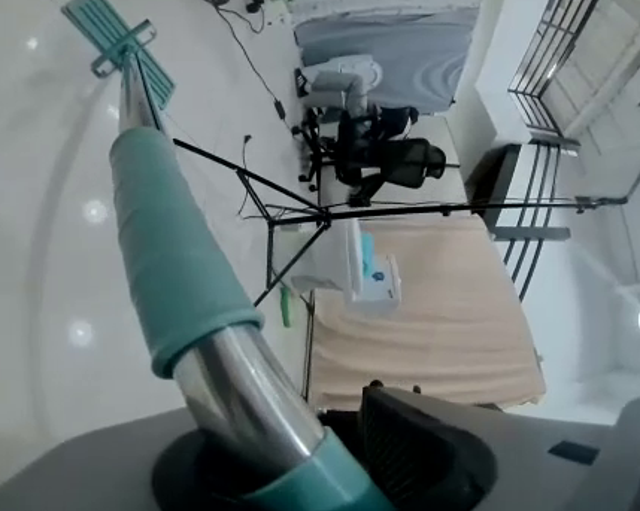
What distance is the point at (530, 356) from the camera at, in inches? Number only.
47.7
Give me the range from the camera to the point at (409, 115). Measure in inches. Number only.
61.1
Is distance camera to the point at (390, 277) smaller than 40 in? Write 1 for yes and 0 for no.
0
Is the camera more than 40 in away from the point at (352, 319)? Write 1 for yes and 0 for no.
1
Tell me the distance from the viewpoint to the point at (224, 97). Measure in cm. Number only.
74.3
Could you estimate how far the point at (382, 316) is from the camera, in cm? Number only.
162.3
